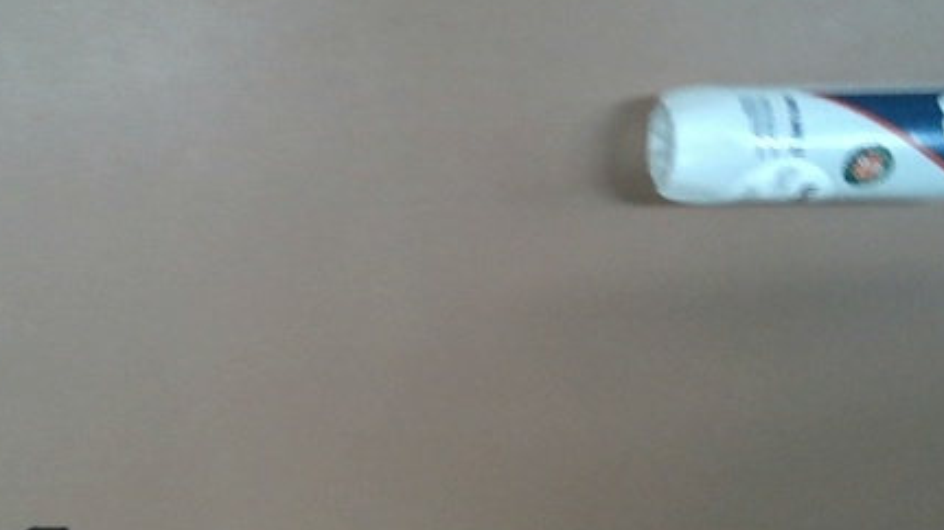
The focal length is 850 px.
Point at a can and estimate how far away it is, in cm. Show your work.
Position in the image: (723, 143)
Endpoints: (838, 90), (838, 200)
Apparent size = 200 - 90 = 110 px
True size ~ 6.8 cm
Depth = focal length * true size / apparent size = 850 * 6.8 / 110 = 52.5 cm
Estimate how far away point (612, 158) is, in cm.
59.2
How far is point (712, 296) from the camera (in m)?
0.61
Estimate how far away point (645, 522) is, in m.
0.64
